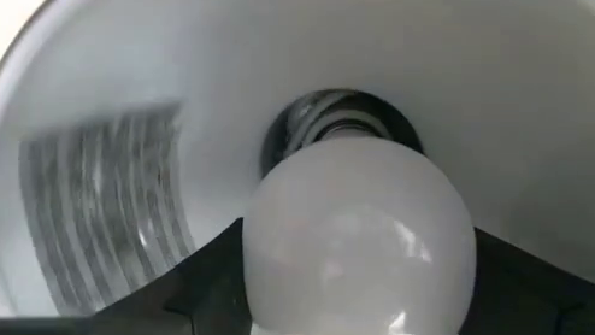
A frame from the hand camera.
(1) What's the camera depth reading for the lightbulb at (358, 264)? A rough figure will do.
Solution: About 0.07m.
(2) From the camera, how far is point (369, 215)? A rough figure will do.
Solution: About 0.07m.
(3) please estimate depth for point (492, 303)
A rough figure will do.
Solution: About 0.07m.
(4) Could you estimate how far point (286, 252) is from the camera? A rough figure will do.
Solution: About 0.08m.
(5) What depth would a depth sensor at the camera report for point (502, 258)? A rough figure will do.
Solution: About 0.07m.
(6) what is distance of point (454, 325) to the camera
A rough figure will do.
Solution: About 0.08m.
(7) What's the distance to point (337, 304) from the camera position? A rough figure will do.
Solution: About 0.07m.
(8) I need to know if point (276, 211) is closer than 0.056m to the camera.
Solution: No.
